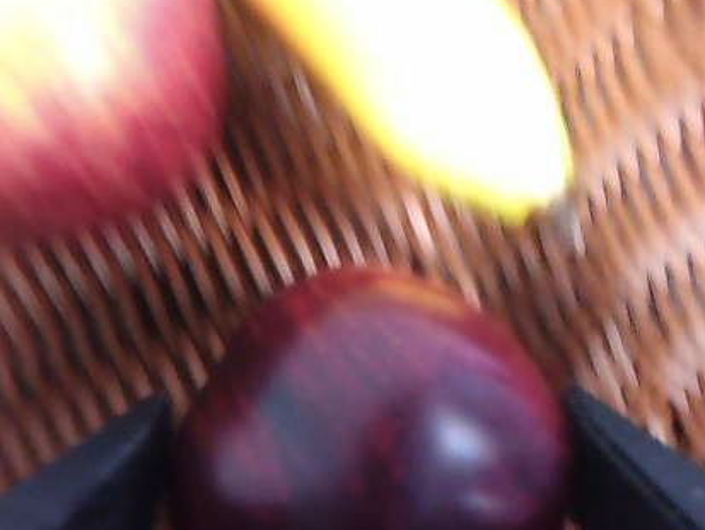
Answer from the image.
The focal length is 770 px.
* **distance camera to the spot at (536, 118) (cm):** 13.0
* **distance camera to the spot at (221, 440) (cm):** 10.1
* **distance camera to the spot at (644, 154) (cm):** 14.4
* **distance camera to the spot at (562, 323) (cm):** 16.3
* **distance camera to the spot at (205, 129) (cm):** 13.4
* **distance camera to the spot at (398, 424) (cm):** 9.5
